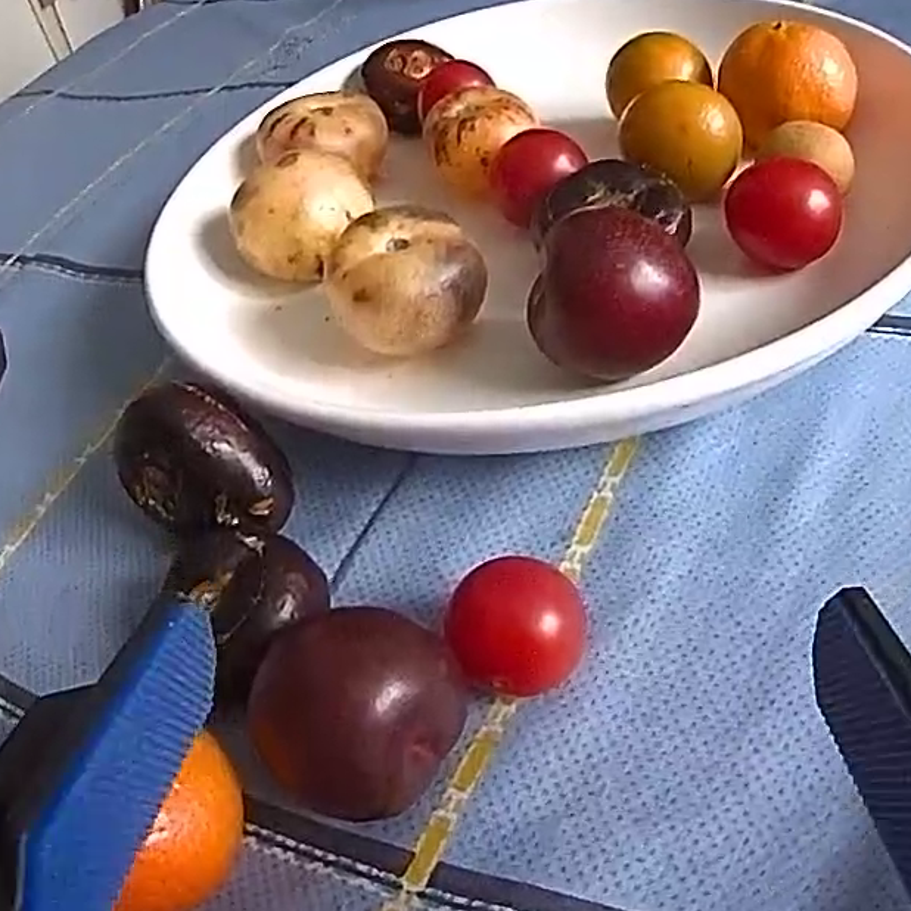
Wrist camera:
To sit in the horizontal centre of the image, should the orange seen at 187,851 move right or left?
Right.
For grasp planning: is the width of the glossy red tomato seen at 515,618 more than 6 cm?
No.
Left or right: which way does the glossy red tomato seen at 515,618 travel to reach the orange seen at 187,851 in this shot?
Left.
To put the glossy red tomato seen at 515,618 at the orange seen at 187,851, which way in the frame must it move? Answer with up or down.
Down.
